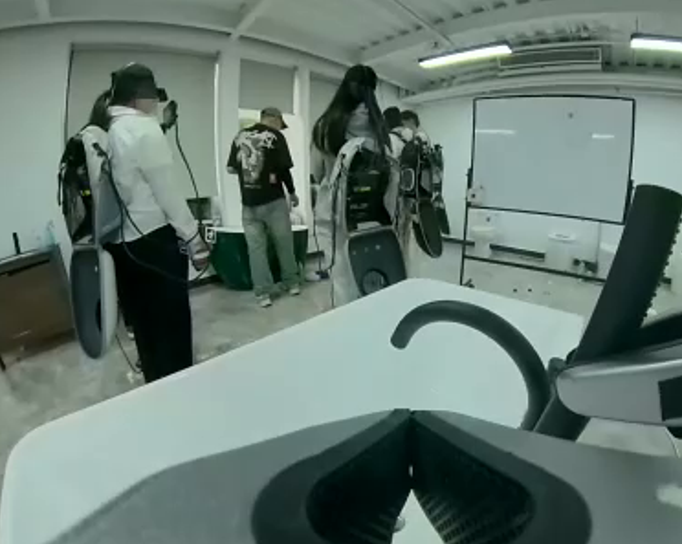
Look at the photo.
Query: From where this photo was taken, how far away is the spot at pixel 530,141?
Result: 153.1 cm.
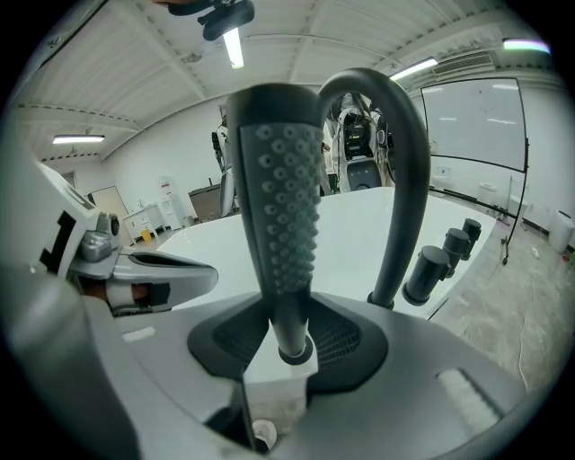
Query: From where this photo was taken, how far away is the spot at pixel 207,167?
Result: 252.8 cm.
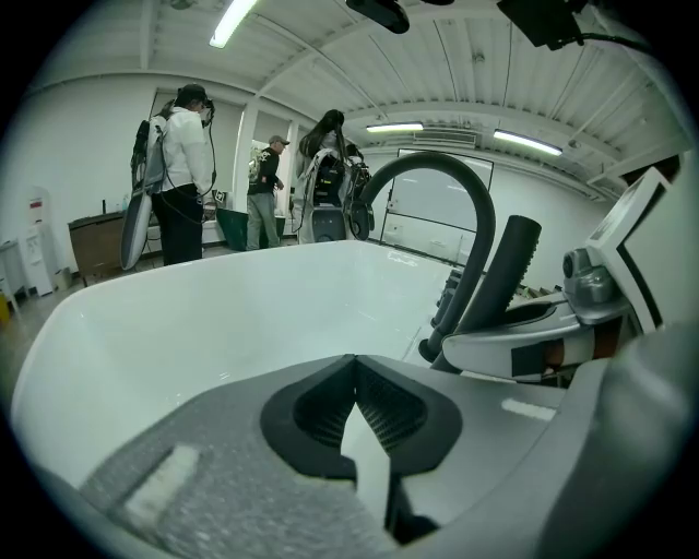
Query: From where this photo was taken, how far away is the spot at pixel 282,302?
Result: 70.6 cm.
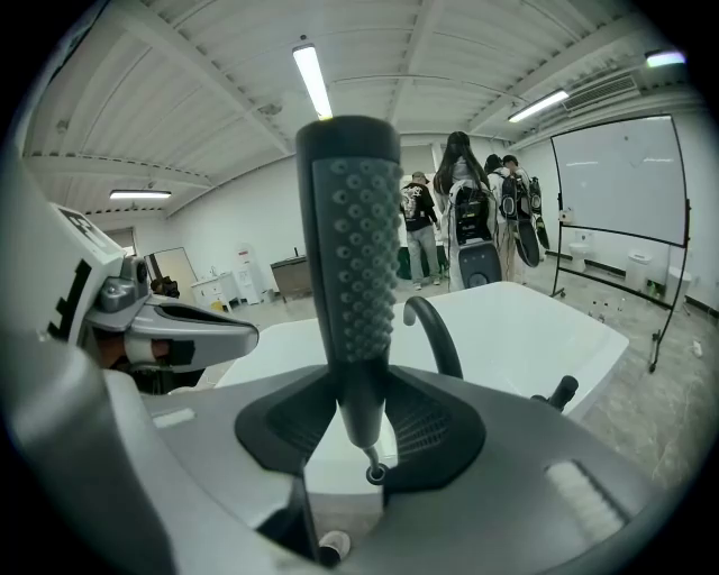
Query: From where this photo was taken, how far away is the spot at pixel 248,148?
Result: 209.8 cm.
